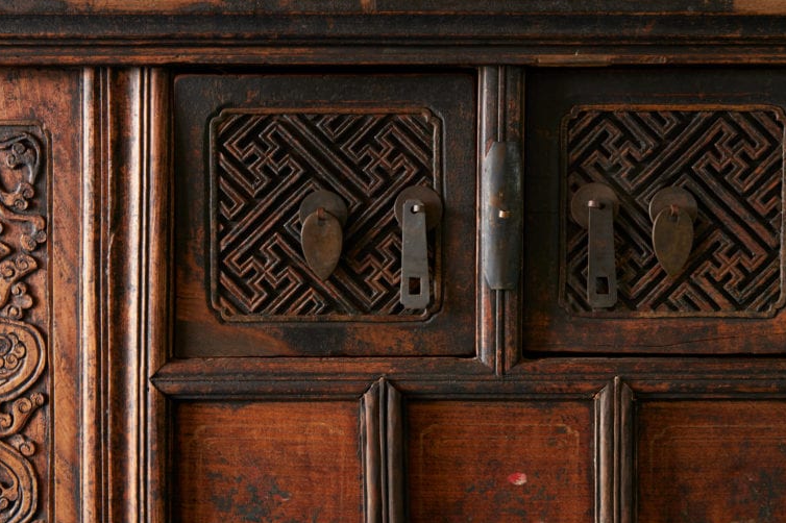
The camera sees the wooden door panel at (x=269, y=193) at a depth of 103.4 centimetres.
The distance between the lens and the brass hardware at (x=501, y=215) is 101.8 centimetres.
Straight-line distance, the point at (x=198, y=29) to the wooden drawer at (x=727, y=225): 41.1 centimetres.
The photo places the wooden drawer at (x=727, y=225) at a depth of 103.7 centimetres.
